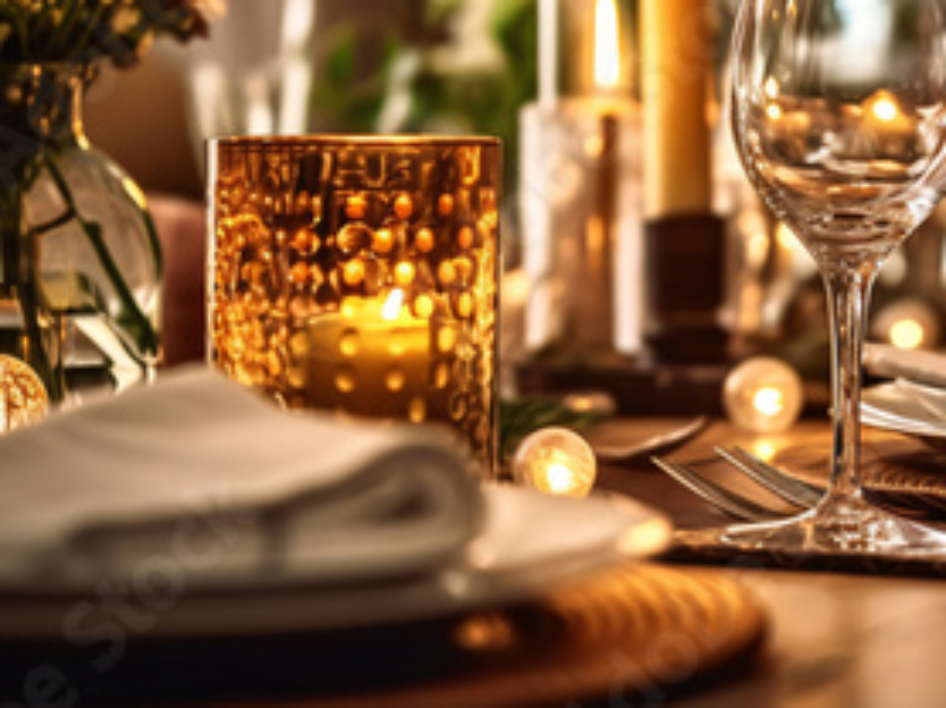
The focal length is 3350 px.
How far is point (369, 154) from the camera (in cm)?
114.3
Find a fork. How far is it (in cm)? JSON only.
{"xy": [811, 491], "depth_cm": 119.2}
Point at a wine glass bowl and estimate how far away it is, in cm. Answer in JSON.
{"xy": [852, 158], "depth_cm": 112.7}
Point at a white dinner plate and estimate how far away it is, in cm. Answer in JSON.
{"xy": [280, 597], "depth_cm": 88.5}
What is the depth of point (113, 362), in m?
1.251
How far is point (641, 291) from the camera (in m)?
1.583
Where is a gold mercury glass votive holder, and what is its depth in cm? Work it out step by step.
Location: (362, 277)
Endpoints: (209, 141), (495, 396)
Apparent size = √((495 − 209)² + (396 − 141)²) = 383 px
Physical size ≈ 13.1 cm
Depth = focal length × physical size ÷ apparent size = 3350 × 13.1 ÷ 383 = 114.6 cm
